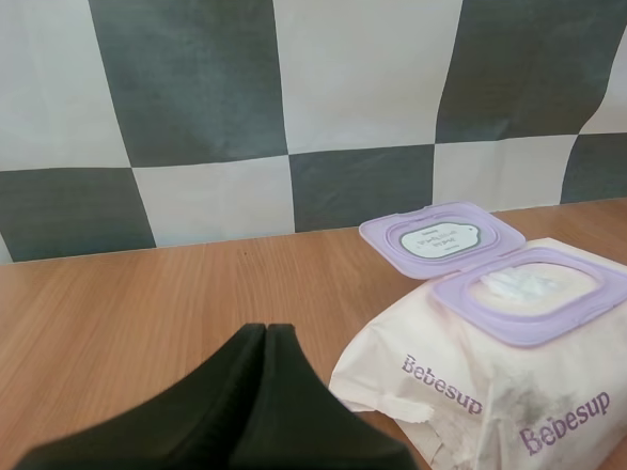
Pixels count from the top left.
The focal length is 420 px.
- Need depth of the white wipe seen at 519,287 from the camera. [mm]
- 234 mm
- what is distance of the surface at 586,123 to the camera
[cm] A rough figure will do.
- 43 cm
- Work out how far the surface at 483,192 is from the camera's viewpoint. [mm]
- 465 mm
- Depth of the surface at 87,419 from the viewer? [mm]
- 267 mm
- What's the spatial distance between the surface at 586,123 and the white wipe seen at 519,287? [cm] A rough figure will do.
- 29 cm
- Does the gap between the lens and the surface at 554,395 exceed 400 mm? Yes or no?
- no
